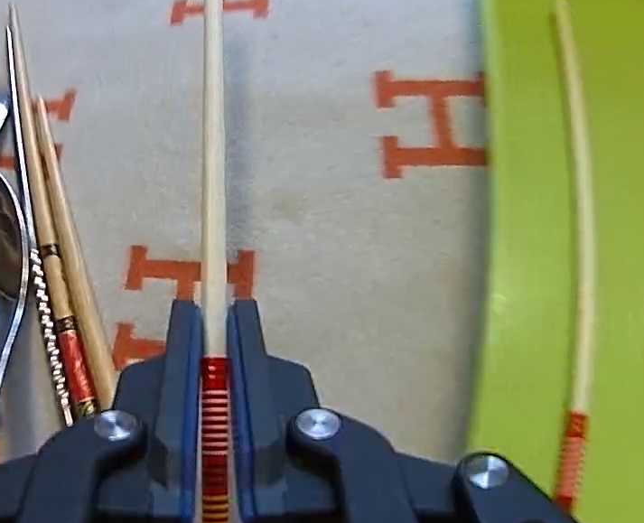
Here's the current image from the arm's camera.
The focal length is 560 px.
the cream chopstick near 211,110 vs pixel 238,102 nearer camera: the cream chopstick near 211,110
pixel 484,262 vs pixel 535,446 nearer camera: pixel 535,446
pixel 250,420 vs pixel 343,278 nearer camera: pixel 250,420
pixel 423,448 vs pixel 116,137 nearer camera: pixel 423,448
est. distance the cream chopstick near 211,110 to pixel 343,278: 6.5 cm
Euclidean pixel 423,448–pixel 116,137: 15.8 cm
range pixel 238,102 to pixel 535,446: 15.6 cm
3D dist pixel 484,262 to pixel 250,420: 10.2 cm
